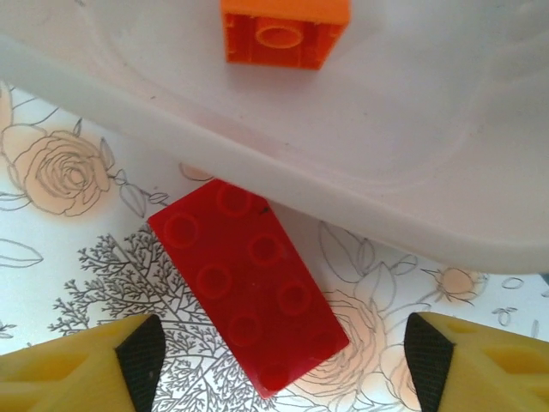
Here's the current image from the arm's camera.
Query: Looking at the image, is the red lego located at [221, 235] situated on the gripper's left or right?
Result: left
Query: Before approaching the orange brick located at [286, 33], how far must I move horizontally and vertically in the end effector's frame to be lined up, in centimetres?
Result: The alignment correction needed for the orange brick located at [286, 33] in the gripper's own frame is 0.1 centimetres to the right and 7.5 centimetres up.
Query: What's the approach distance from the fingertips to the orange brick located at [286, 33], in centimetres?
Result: The orange brick located at [286, 33] is 3.4 centimetres ahead.
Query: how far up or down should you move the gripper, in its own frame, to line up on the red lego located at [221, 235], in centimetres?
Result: The gripper's vertical error to the red lego located at [221, 235], expressed in its own frame, is 2.3 centimetres up.
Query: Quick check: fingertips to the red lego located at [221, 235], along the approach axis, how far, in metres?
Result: Around 0.012 metres to go.
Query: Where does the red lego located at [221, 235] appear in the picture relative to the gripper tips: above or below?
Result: The red lego located at [221, 235] appears above the gripper tips in the picture.
